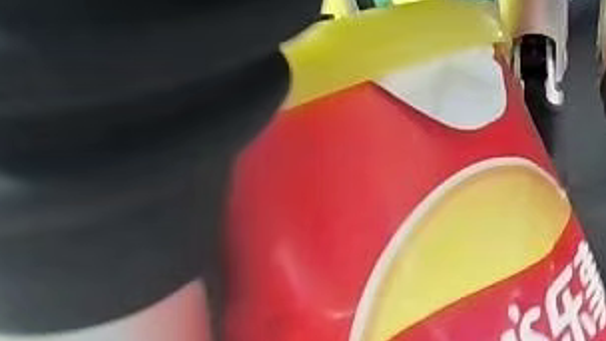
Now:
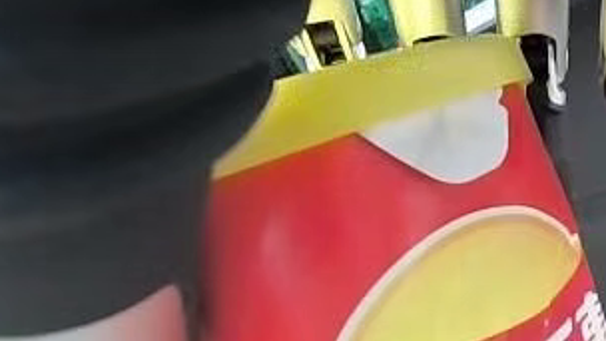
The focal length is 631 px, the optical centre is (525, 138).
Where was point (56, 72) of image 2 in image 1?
on the gripper
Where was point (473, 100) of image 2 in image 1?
moved
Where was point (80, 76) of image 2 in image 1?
on the gripper
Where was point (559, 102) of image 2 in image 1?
on the gripper
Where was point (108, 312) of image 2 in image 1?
on the gripper
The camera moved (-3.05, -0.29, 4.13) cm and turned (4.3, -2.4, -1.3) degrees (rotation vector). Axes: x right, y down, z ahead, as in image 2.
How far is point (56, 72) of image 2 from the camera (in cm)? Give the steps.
In image 1: it moves with the camera, so can't triangulate
Depth by eye: about 4.7 cm
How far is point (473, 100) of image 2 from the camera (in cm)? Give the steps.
In image 1: it moved, so can't triangulate
Depth by eye: about 9.3 cm
